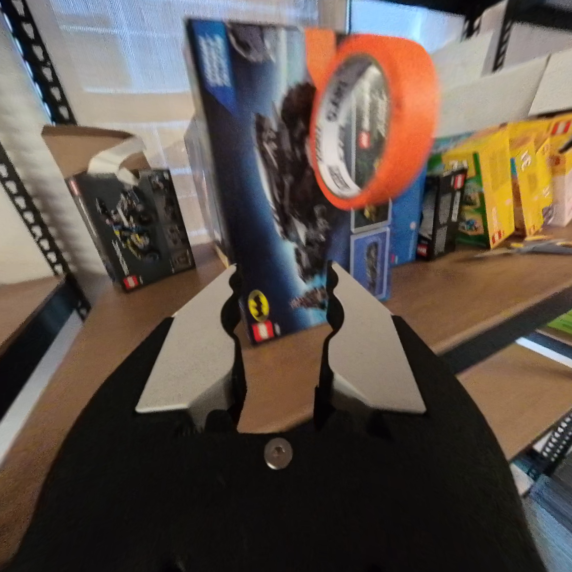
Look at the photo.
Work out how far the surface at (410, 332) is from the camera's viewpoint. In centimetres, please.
Somewhere near 8.5 centimetres.
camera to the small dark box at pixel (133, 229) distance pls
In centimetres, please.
Somewhere near 40.5 centimetres.
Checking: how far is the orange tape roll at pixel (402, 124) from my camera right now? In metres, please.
I'd say 0.123 metres.
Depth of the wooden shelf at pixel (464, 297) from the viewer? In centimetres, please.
30.9 centimetres.
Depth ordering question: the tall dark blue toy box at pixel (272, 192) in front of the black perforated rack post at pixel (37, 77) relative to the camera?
yes
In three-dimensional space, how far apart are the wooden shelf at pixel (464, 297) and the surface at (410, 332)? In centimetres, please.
I get 29.0 centimetres.
